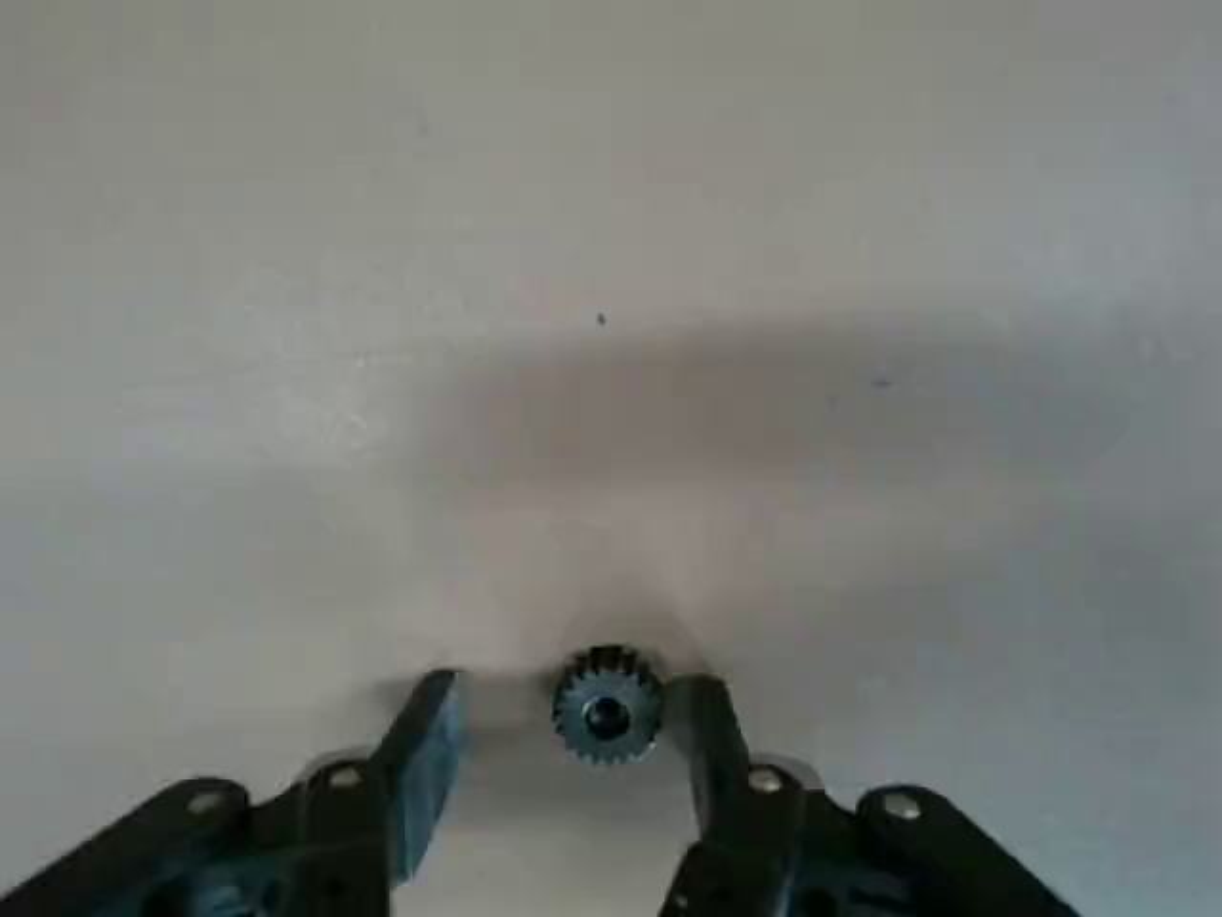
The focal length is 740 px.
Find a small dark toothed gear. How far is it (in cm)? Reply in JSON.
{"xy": [608, 692], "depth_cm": 14.5}
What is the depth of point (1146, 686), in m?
0.153
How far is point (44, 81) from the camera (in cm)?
14.4
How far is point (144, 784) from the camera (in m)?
0.159
